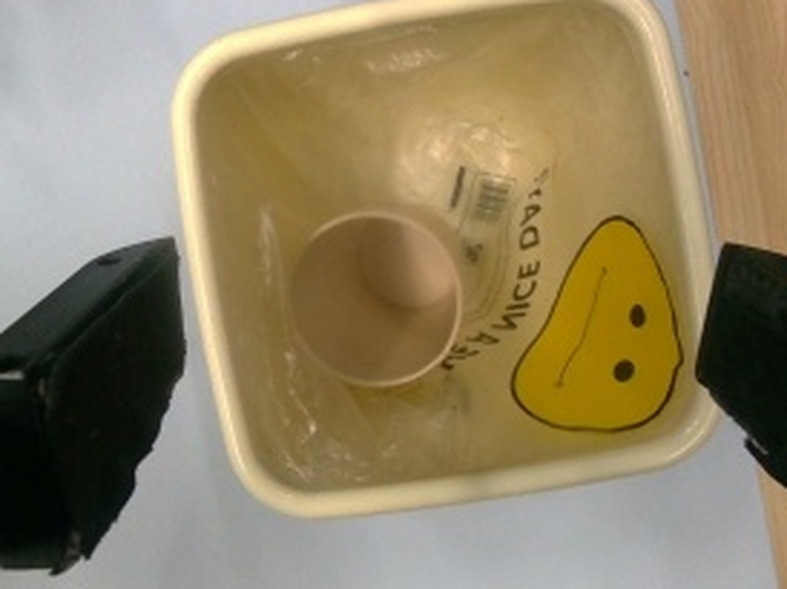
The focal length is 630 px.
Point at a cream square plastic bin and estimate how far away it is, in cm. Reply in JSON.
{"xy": [475, 104], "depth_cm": 29.0}
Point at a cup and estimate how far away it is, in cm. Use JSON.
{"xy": [351, 334], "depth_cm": 25.7}
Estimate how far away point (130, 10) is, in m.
0.341
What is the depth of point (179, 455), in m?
0.349
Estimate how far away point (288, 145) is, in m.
0.248
